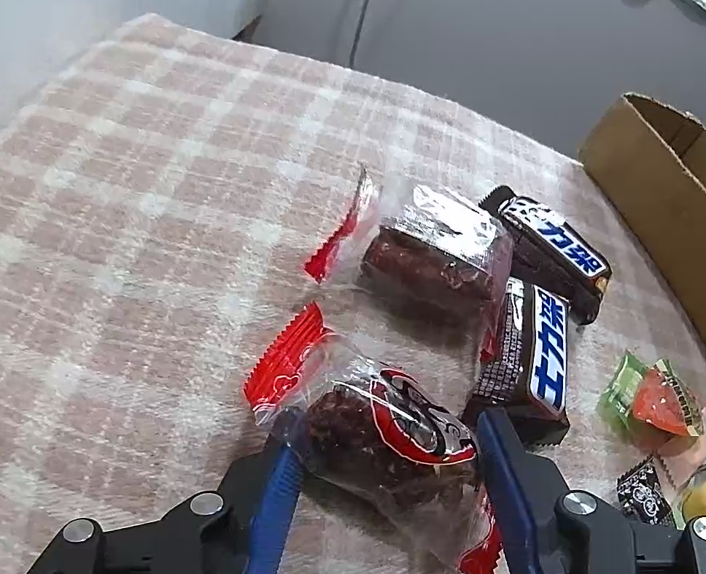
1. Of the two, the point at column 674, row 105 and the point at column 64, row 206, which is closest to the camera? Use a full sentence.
Weighing the point at column 674, row 105 against the point at column 64, row 206 for camera distance, the nearer is the point at column 64, row 206.
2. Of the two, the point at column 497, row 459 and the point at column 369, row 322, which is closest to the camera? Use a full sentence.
Weighing the point at column 497, row 459 against the point at column 369, row 322 for camera distance, the nearer is the point at column 497, row 459.
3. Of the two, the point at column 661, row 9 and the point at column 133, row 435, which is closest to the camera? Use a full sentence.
Weighing the point at column 661, row 9 against the point at column 133, row 435 for camera distance, the nearer is the point at column 133, row 435.
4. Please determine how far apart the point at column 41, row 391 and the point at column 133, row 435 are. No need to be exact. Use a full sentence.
The direct distance between the point at column 41, row 391 and the point at column 133, row 435 works out to 3 cm.
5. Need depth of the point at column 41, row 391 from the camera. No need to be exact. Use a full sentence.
From the viewpoint of this photo, the point at column 41, row 391 is 11 cm away.
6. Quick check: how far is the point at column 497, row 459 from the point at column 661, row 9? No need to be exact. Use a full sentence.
The point at column 497, row 459 and the point at column 661, row 9 sit about 70 cm from each other.
